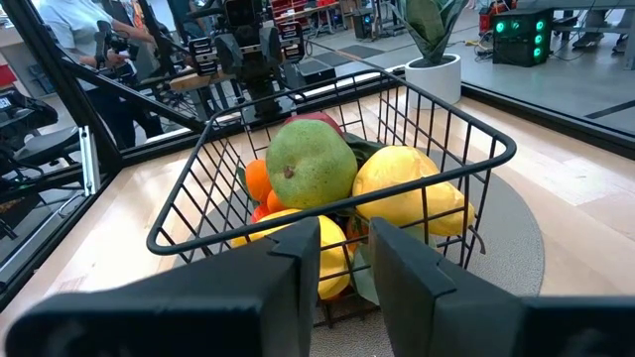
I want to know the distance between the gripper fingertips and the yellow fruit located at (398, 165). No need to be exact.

15 cm

